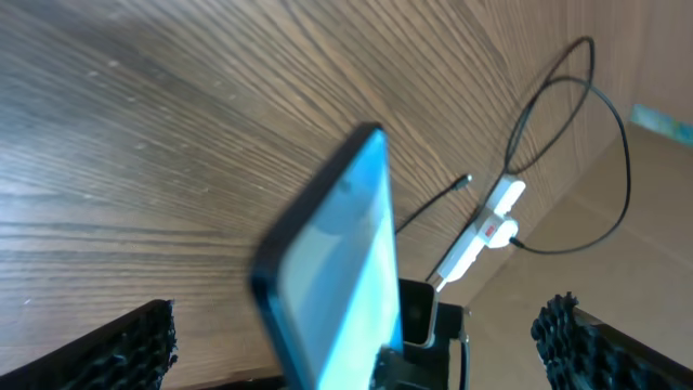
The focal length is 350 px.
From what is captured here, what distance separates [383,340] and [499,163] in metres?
0.436

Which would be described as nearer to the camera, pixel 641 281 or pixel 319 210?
pixel 319 210

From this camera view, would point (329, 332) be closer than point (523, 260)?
Yes

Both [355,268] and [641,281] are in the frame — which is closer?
[355,268]

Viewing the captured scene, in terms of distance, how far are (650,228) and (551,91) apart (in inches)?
19.34

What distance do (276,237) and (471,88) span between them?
34.8cm

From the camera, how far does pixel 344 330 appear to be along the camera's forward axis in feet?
0.348

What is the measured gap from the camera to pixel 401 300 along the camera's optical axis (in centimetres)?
24.5

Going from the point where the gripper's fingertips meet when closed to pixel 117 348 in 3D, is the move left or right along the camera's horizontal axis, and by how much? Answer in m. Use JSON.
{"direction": "left", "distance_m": 0.043}

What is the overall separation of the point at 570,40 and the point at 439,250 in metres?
0.340

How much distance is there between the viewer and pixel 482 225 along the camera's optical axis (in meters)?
0.555

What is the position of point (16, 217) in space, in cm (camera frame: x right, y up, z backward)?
(-17.9, -1.2, -18.9)

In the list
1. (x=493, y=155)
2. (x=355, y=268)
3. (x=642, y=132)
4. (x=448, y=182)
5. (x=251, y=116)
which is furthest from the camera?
(x=642, y=132)

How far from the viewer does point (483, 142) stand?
451 millimetres

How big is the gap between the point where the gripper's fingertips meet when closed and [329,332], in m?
0.005

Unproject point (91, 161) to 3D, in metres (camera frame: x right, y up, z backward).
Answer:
(-0.143, 0.019, -0.195)

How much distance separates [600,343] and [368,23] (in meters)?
0.236

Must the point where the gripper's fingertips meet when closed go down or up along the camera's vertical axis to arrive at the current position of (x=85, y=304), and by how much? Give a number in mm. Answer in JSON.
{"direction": "down", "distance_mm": 43}

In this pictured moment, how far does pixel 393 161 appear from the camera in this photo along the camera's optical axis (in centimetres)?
36.3

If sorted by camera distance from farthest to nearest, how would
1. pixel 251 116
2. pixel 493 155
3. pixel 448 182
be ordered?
pixel 493 155, pixel 448 182, pixel 251 116

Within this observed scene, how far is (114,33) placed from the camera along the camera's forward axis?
0.551 ft

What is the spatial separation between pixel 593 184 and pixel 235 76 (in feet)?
2.901

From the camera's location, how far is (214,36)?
0.195 meters

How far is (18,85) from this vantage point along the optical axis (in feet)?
0.522

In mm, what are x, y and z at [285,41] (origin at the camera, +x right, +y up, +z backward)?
(-39, 97, -221)

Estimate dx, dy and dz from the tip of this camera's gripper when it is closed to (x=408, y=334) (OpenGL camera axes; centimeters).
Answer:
(4.2, -5.9, -14.0)

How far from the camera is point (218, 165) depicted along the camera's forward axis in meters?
0.243
